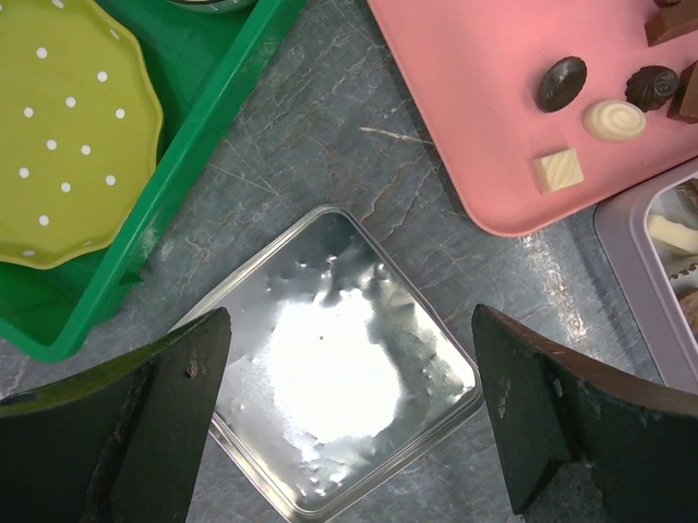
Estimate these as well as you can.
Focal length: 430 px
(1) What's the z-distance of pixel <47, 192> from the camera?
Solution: about 31.1 centimeters
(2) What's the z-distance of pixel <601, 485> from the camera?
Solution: about 7.2 centimeters
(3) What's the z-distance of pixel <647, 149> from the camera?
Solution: about 28.7 centimeters
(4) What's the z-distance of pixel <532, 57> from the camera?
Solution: about 28.8 centimeters
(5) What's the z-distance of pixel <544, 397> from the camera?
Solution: about 9.2 centimeters
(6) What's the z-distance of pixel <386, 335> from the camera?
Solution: about 31.2 centimeters
